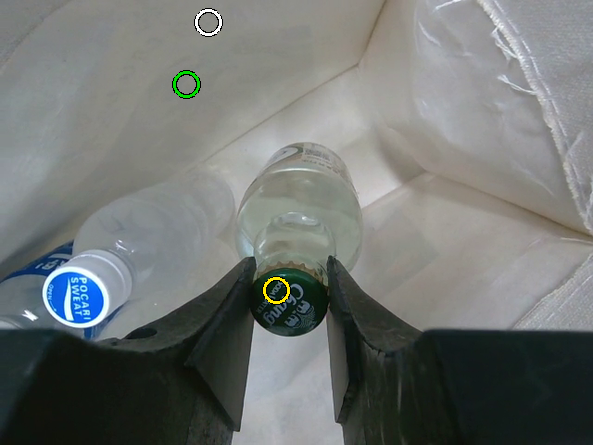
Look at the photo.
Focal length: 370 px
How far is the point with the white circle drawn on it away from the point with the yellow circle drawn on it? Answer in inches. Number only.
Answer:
4.6
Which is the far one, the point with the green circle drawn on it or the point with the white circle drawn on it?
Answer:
point with the green circle drawn on it
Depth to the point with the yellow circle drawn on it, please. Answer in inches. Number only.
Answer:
4.1
